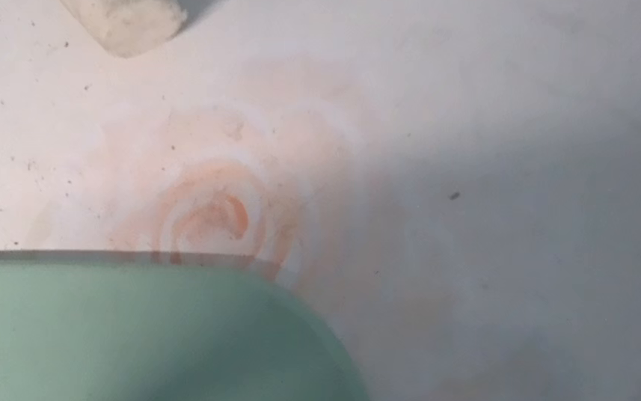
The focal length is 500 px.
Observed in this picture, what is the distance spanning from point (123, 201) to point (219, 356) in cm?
4.5

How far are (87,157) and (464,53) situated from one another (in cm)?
9.1

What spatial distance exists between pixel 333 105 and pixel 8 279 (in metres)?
0.094

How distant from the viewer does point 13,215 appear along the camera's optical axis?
0.126 m

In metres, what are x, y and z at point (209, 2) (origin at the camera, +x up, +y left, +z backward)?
(0.046, 0.029, -0.132)

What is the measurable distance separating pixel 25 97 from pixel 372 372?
4.54 inches

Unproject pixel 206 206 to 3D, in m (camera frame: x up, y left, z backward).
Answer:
(-0.001, 0.028, -0.120)

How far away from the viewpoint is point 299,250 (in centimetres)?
11.5

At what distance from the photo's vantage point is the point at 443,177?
0.116 metres

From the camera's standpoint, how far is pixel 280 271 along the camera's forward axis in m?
0.115

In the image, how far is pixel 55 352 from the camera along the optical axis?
0.379 ft

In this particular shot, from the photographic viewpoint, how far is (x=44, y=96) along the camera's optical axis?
0.434ft

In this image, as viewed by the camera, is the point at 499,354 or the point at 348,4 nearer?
the point at 499,354

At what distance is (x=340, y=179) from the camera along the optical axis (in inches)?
4.65

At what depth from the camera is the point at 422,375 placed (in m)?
0.107

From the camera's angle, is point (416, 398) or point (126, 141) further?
point (126, 141)

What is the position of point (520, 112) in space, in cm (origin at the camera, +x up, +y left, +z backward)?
(1.5, -3.7, -11.7)

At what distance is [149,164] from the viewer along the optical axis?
0.124 metres

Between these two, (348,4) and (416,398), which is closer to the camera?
(416,398)

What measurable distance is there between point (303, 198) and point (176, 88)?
43 mm
